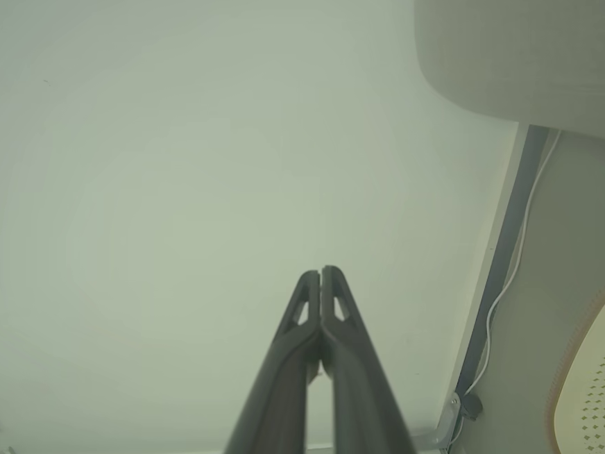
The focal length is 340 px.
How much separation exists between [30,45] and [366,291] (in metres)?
0.724

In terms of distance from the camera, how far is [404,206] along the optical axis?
2.203 feet

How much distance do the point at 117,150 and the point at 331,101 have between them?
365 mm

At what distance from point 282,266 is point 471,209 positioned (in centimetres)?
40.6

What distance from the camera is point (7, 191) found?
581mm

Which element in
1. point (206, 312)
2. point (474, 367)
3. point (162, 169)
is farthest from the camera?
point (474, 367)

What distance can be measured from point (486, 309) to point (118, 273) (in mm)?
809

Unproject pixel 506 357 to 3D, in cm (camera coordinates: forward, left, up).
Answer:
(75.1, -45.8, -29.5)

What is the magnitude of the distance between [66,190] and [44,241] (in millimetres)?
115

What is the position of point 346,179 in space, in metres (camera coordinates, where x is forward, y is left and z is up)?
(0.635, -0.081, 0.088)

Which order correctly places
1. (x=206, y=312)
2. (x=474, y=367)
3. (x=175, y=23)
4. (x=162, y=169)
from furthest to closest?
(x=474, y=367) → (x=206, y=312) → (x=162, y=169) → (x=175, y=23)

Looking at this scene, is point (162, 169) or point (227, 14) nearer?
point (227, 14)

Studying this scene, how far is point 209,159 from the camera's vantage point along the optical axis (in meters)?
0.594

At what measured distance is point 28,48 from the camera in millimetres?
495

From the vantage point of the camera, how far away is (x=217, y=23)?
1.664 feet

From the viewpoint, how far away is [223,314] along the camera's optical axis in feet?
2.413

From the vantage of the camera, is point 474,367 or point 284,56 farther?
point 474,367

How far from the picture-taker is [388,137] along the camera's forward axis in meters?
0.608

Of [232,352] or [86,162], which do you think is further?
[232,352]

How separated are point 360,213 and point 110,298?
52.3 cm

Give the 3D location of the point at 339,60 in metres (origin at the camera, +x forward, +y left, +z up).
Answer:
(0.546, -0.059, 0.271)

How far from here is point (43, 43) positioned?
49.3 centimetres

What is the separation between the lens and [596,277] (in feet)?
1.680
